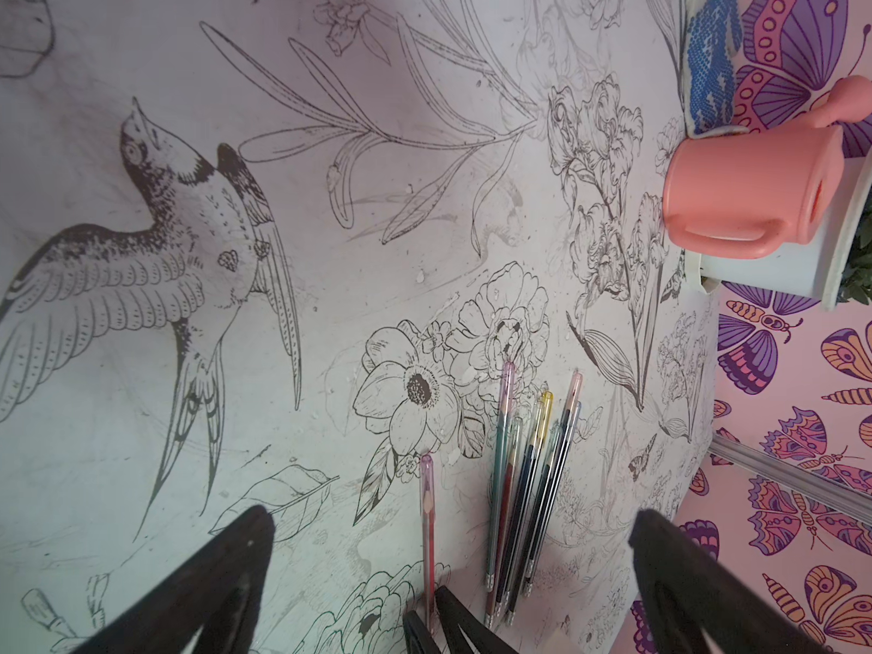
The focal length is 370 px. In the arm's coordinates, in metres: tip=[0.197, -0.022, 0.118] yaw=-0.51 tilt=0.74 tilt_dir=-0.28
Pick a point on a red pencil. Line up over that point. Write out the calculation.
Red pencil: pixel (428, 526)
Going straight down, the gripper lands at: (300, 376)
Error right in the picture ≈ 0.071 m
Error up in the picture ≈ -0.133 m
Picture right, in the arm's axes = (cos(yaw), sin(yaw)) = (cos(-0.51), sin(-0.51)) = (0.873, -0.488)
Picture up, in the arm's axes = (-sin(yaw), cos(yaw)) = (0.488, 0.873)
Move = error right * picture right + error up * picture up = 0.071 * (0.873, -0.488) + (-0.133) * (0.488, 0.873) = (-0.003, -0.151) m
Target = tip + move = (0.197, -0.022) + (-0.003, -0.151) = (0.194, -0.173) m
Distance to move = sqrt((-0.003)^2 + (-0.151)^2) = 0.151 m
Lined up to begin with (within 0.02 m)? 0.151 >= 0.02, so no
